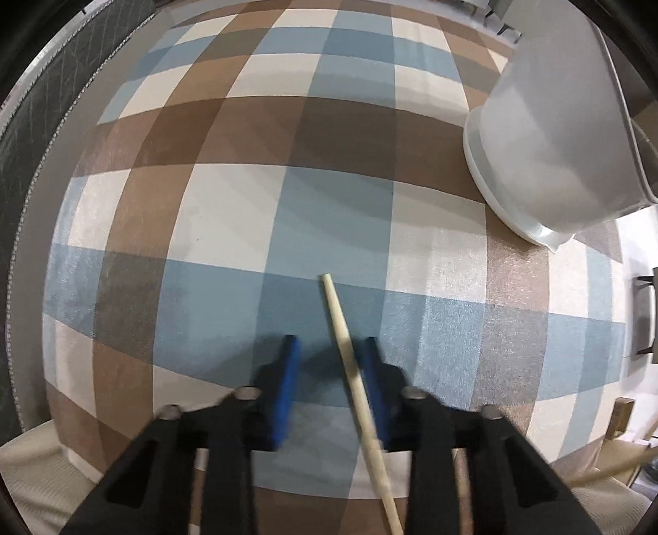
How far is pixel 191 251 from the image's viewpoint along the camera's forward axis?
5.18 inches

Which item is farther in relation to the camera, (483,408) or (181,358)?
(181,358)

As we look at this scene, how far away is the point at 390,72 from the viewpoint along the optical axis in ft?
0.53

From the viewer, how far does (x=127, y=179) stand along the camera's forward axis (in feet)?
0.46

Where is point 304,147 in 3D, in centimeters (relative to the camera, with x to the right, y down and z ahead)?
(-1.5, -7.3, 14.4)

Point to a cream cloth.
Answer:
(31,470)

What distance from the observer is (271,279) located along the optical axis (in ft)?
0.42

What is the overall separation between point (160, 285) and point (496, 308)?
19.7 centimetres

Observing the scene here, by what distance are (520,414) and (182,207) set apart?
256mm

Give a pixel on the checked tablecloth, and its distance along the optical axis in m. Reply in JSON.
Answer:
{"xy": [229, 214], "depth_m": 0.136}

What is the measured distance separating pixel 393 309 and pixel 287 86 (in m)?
0.17

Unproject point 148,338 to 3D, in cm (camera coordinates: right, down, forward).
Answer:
(-10.7, 4.0, 12.2)

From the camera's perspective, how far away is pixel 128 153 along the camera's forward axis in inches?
5.70

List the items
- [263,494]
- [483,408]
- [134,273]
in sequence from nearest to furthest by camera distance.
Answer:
[483,408]
[263,494]
[134,273]

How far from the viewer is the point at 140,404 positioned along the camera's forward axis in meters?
0.11

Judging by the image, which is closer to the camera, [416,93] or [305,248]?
[305,248]

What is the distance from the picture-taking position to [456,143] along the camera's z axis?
150 millimetres

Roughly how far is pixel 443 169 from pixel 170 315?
18.6 centimetres

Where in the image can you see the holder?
(553, 134)

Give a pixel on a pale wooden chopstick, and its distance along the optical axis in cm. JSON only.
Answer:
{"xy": [343, 336], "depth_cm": 12.3}

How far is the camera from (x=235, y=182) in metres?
0.14
